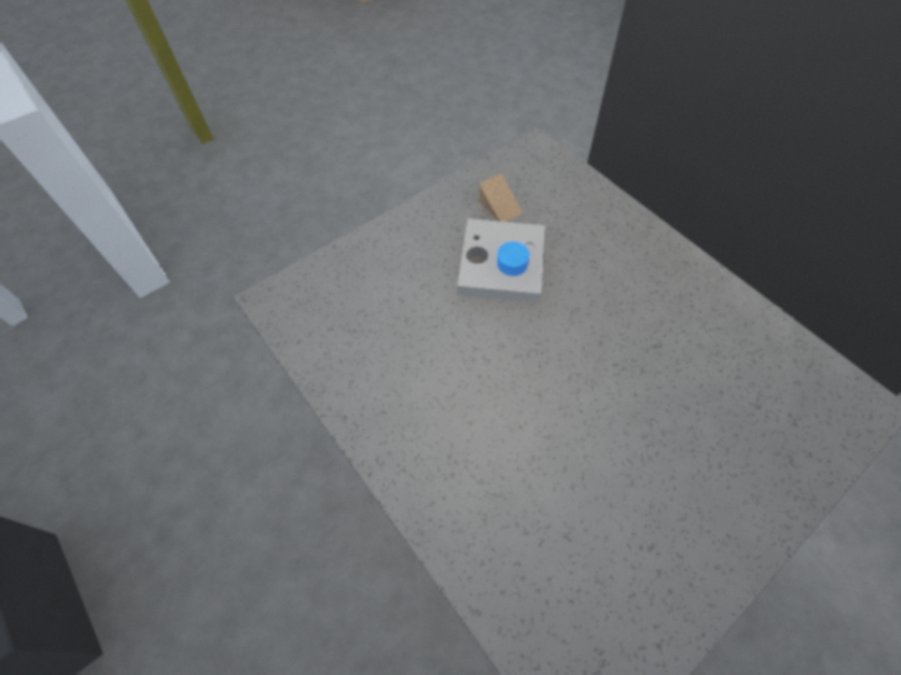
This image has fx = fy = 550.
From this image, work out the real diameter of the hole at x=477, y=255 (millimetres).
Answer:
38 mm.
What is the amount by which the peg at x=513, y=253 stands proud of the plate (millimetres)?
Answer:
26 mm.
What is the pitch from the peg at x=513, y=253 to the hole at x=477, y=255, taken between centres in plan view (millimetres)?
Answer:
61 mm.
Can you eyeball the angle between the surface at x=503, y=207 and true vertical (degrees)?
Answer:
57°.
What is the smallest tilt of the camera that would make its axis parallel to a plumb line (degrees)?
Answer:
31°.
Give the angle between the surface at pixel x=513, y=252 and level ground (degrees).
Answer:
0°.
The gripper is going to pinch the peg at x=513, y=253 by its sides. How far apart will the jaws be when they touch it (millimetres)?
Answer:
53 mm.
